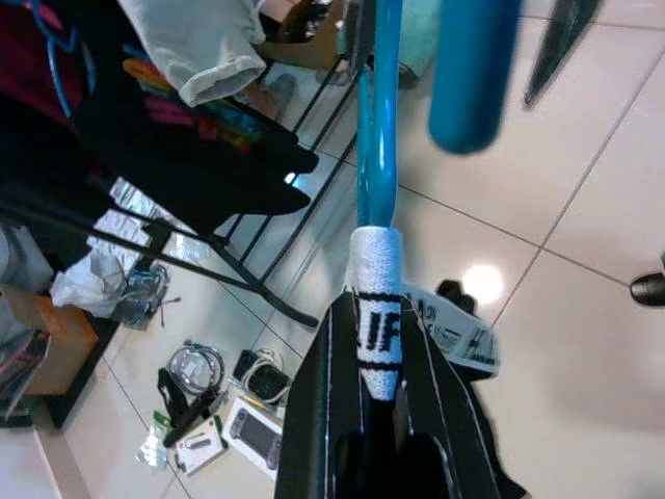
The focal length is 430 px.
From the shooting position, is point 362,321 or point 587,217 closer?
point 362,321

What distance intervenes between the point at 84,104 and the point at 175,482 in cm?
109.1

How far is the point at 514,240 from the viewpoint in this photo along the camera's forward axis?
100.2 cm

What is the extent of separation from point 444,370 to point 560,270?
98.7 centimetres

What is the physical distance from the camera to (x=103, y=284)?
1.436 m

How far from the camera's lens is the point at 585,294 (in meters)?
0.893

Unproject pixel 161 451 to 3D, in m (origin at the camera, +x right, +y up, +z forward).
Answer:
(-0.524, -0.617, 1.277)

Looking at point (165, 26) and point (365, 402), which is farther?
point (165, 26)

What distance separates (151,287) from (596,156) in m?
1.392

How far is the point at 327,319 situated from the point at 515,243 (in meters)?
1.012

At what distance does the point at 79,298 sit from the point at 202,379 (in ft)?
1.670

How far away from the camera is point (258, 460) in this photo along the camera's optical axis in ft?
3.528

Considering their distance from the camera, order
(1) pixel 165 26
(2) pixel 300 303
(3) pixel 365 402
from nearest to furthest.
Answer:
(3) pixel 365 402 < (1) pixel 165 26 < (2) pixel 300 303

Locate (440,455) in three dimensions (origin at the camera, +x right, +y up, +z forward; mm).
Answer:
(16, -31, 63)

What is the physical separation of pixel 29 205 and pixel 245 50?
438mm

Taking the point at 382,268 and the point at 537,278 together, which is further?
the point at 537,278

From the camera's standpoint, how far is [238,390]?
1200 mm

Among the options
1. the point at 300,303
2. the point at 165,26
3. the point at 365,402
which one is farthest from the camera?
the point at 300,303

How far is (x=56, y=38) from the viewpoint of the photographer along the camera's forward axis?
24.76 inches

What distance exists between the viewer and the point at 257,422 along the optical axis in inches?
43.53

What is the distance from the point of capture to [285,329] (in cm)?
120.3

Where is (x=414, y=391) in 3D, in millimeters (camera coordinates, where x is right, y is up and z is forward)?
(13, -24, 70)

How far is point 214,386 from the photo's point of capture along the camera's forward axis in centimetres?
124.8
